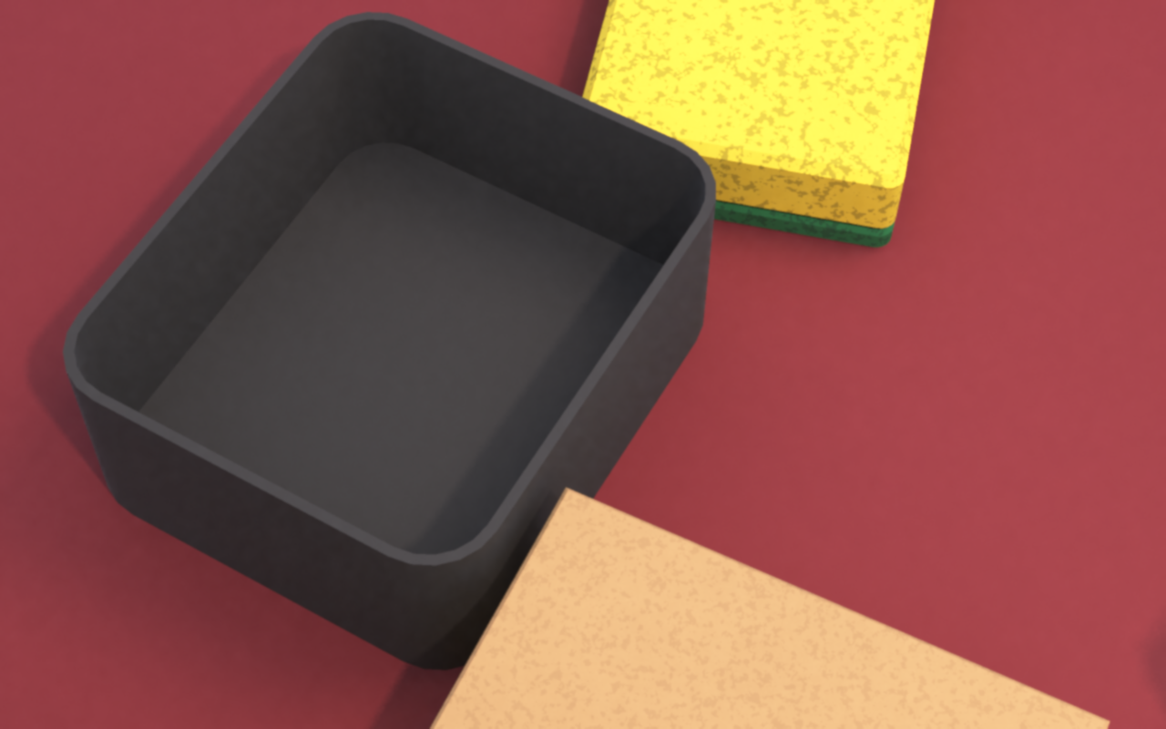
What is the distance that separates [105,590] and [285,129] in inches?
3.95

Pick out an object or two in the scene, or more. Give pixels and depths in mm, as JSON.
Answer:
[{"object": "tray", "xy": [395, 330], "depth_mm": 446}]

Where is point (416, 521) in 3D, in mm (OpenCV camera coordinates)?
(-33, 31, 422)

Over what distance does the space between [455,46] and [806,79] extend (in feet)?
0.252

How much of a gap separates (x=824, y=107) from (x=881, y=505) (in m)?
0.086

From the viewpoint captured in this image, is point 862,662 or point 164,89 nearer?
point 862,662

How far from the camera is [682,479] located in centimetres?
43.1

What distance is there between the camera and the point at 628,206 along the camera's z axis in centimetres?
44.6

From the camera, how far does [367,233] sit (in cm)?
46.0

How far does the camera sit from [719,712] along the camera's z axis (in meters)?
0.362

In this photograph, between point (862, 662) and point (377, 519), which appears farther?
point (377, 519)

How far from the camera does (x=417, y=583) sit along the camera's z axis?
378 millimetres

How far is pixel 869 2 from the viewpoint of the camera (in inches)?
18.47

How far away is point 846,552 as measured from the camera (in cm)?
42.2

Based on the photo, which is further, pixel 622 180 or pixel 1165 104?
pixel 1165 104

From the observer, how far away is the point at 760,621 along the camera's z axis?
371 millimetres

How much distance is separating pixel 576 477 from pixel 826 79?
0.359ft

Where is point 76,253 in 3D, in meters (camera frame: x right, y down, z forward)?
(-0.109, -0.024, 0.460)
